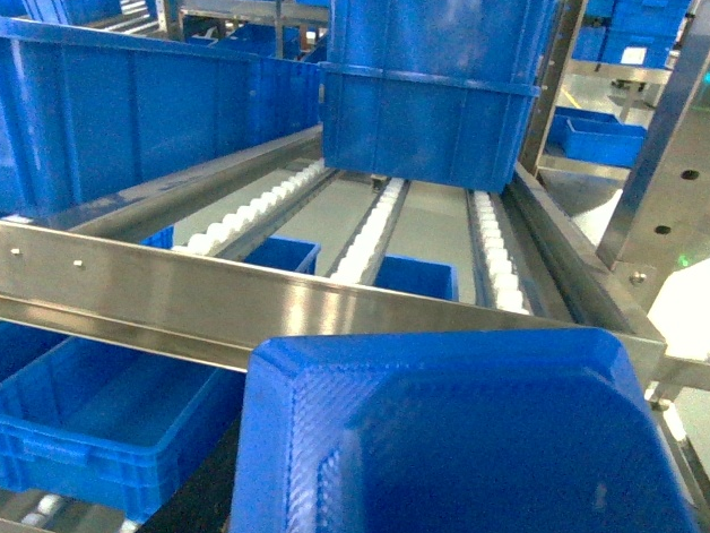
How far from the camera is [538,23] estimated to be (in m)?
0.647

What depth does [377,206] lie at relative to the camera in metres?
0.625

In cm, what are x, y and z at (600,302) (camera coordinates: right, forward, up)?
(19.9, 36.6, -2.9)

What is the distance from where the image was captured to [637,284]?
1.356 feet

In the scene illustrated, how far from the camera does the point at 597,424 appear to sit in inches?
2.54

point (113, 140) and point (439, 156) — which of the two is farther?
point (439, 156)

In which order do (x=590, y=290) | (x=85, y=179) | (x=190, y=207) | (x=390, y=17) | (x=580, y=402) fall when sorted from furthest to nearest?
1. (x=390, y=17)
2. (x=190, y=207)
3. (x=85, y=179)
4. (x=590, y=290)
5. (x=580, y=402)

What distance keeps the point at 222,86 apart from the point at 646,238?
597 mm

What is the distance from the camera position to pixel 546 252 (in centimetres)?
53.6

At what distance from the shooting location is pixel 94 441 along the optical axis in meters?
0.664

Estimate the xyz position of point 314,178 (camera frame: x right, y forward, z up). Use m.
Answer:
(-0.067, 0.771, 0.148)

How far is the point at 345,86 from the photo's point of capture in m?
0.746

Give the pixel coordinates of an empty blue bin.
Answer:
(105, 380)

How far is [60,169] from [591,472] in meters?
0.494

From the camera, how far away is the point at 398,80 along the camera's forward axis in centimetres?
72.3

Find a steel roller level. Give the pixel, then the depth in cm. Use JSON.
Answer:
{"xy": [365, 222], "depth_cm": 56.0}

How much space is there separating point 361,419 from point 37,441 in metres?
0.798

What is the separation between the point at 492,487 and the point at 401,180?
2.447 ft

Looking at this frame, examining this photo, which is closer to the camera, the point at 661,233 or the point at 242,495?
the point at 242,495
